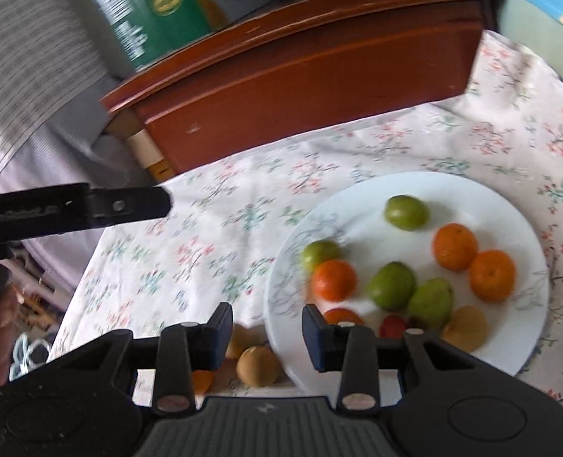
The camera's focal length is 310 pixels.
Which is further off, the green fruit located at (319,250) or the spot at (359,358)?
=> The green fruit located at (319,250).
The white plate located at (524,223) or the spot at (126,156): which one is nearer the camera?
=> The white plate located at (524,223).
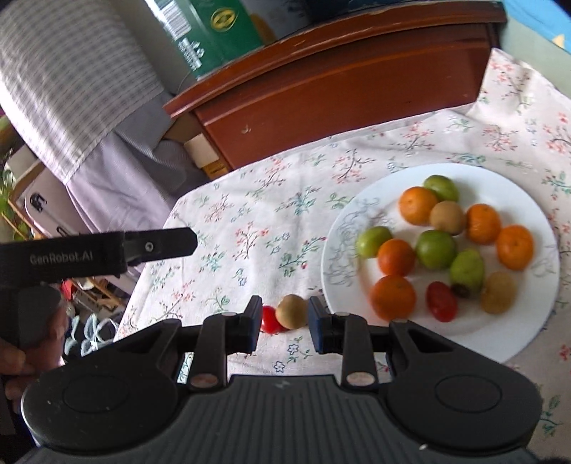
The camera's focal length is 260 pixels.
Which is further off, the plate located at (351,291) or the spot at (259,202)?
=> The spot at (259,202).
The spot at (290,361) or the spot at (379,303): which one is nearer the camera?
=> The spot at (379,303).
